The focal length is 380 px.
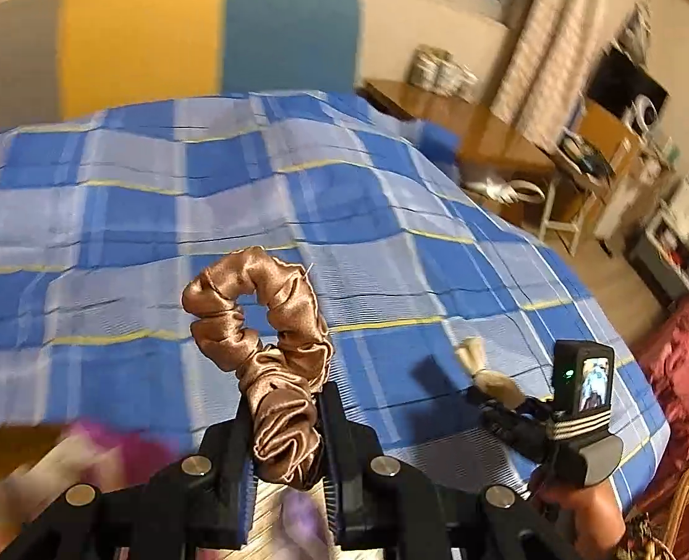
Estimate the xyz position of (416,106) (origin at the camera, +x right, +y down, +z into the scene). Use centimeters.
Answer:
(24.8, -55.8, 112.7)

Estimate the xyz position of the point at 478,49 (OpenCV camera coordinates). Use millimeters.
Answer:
(599, -962, 1322)

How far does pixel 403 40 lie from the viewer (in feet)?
3.92

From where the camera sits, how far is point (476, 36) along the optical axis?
1279mm

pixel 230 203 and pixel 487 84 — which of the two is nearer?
pixel 230 203

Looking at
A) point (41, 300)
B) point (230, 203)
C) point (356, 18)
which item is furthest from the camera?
point (356, 18)

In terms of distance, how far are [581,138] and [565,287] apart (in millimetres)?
1363

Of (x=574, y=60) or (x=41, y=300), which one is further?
(x=574, y=60)

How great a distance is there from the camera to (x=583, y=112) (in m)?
1.67

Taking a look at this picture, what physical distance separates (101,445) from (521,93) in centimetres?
174.9

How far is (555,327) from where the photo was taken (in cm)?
58.3

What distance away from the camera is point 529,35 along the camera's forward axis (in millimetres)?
1188

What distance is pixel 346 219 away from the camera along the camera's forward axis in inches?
23.75

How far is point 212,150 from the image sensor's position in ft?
2.19

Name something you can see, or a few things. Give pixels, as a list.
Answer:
- brown satin scrunchie [264, 347]

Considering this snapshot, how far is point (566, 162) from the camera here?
4.855ft

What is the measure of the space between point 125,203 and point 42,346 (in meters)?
0.28

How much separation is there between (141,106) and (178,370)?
2.034 feet
